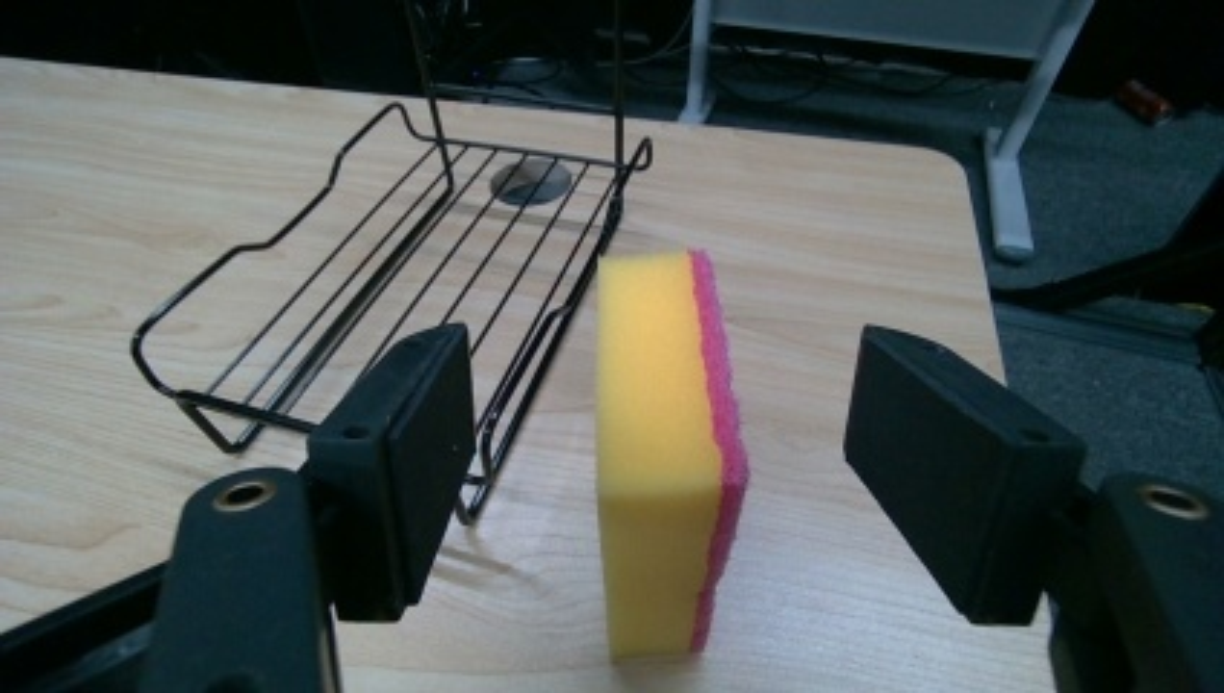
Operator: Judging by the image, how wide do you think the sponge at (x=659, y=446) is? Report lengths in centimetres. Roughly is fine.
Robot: My estimate is 3 cm.
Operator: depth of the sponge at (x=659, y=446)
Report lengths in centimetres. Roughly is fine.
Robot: I'd estimate 12 cm.
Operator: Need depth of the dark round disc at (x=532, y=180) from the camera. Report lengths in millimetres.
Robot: Looks like 379 mm.
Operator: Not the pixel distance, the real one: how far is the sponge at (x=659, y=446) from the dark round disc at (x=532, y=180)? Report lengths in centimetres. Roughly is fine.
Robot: The distance is about 29 cm.
